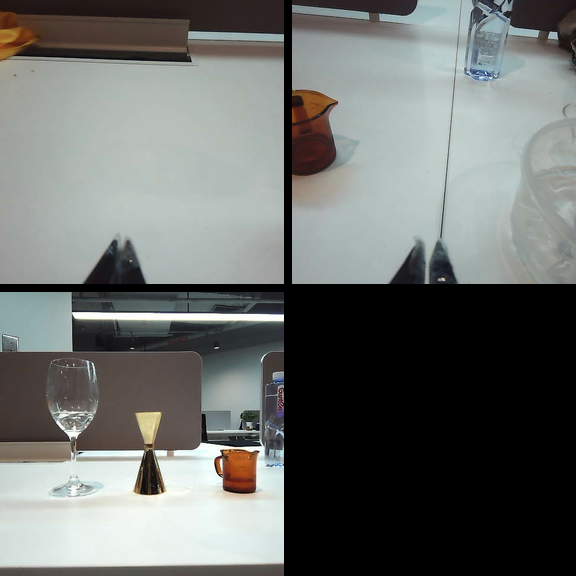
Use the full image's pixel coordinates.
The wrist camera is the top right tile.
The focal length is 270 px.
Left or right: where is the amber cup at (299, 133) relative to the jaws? left
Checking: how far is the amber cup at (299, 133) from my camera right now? ~227 mm
